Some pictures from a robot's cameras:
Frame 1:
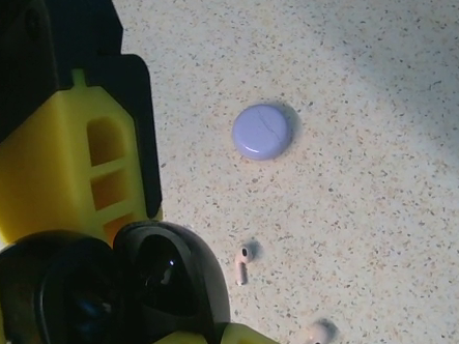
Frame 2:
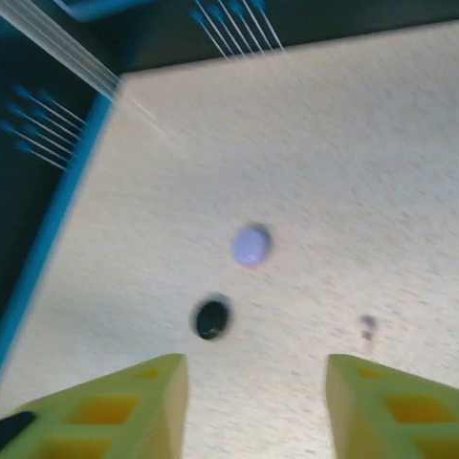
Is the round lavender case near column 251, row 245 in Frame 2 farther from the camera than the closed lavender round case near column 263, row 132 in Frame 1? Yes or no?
Yes.

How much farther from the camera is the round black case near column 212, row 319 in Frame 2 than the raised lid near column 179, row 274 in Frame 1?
14.6 in.

